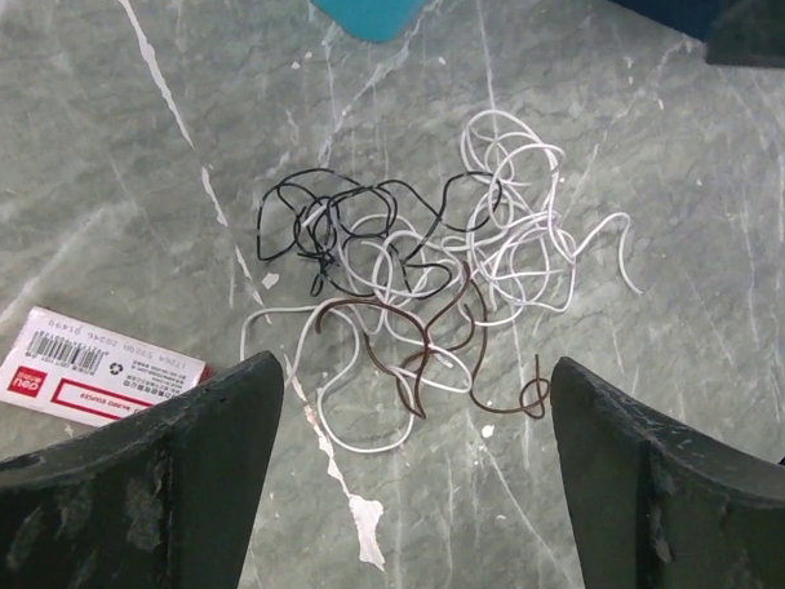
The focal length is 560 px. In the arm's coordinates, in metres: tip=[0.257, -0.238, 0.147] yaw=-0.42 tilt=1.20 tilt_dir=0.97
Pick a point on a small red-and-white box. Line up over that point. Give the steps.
Small red-and-white box: pixel (83, 373)
Where the gripper would land: (302, 402)
Gap right in the image ≈ -0.091 m
Gap up in the image ≈ 0.005 m
Image right, in the arm's axes = (cos(yaw), sin(yaw)) = (cos(-0.42), sin(-0.42)) = (0.913, -0.408)
Image up, in the arm's axes = (-sin(yaw), cos(yaw)) = (0.408, 0.913)
Move = gap right · image right + gap up · image up = -0.091 · (0.913, -0.408) + 0.005 · (0.408, 0.913) = (-0.081, 0.042) m
Target = tip + move = (0.257, -0.238) + (-0.081, 0.042) = (0.176, -0.196) m
Distance to move = √((-0.081)² + 0.042²) = 0.091 m
Lined up already (within 0.02 m)? 0.091 ≥ 0.02, so no
